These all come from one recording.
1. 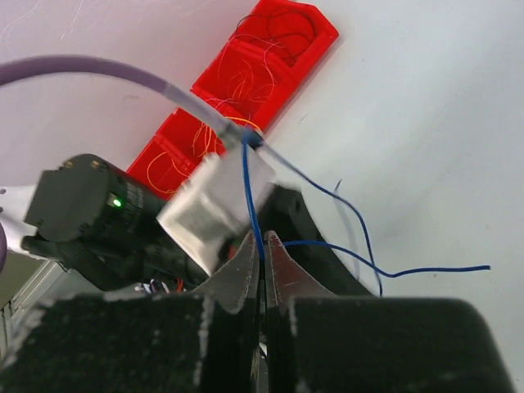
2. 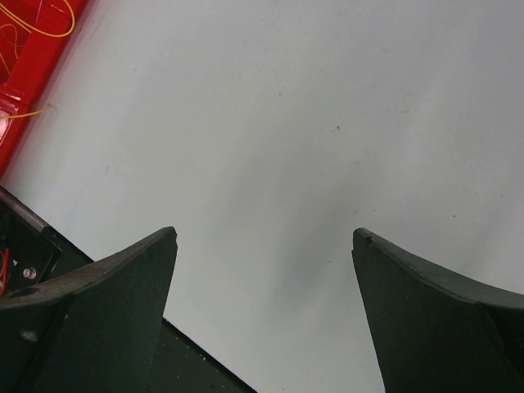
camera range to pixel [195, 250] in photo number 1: 7 in
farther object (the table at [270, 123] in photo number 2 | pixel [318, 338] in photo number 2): The table at [270, 123] in photo number 2
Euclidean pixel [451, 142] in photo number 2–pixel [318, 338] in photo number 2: 8 in
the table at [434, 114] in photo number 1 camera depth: 19 in
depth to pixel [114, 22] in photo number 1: 23 in
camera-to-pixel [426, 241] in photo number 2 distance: 10 in
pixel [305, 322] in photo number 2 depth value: 11 in
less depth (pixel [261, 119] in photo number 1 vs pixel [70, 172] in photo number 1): Pixel [70, 172] in photo number 1
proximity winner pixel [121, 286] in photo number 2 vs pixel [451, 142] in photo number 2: Pixel [121, 286] in photo number 2
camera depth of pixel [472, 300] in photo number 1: 15 in
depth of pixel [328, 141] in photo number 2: 12 in
